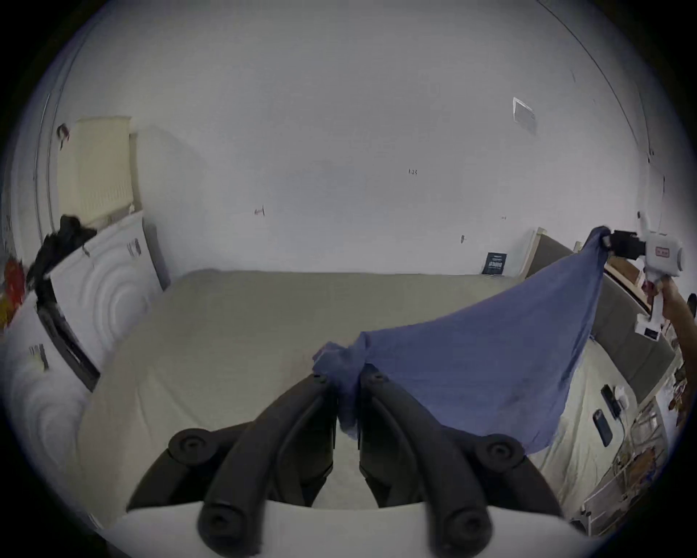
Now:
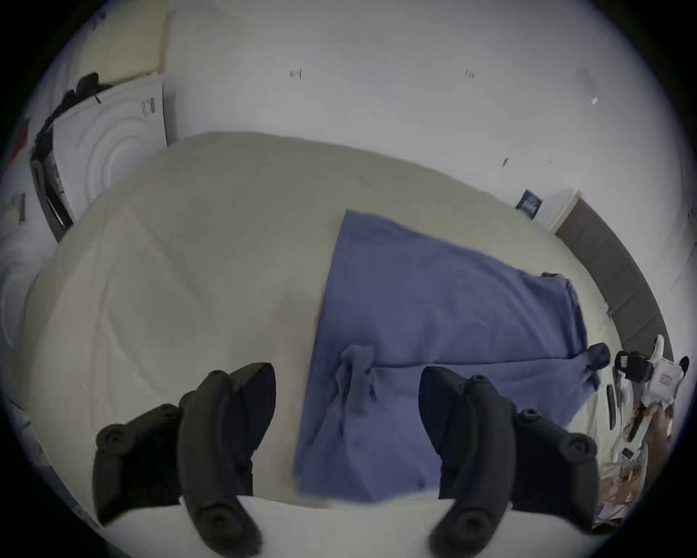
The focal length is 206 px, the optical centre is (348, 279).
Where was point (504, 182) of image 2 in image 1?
[465, 256]
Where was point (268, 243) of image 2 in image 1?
hidden
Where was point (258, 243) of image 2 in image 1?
hidden
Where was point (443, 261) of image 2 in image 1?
hidden
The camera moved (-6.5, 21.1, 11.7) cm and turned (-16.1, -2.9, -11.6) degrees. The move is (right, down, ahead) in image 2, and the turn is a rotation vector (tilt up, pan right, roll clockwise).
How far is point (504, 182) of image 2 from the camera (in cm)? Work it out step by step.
Same point in image 1: (465, 256)
Lens distortion: too large to triangulate
Depth by eye: about 76.5 cm
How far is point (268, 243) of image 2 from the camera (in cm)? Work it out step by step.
Same point in image 1: hidden, so can't triangulate
Depth by eye: about 30.5 cm
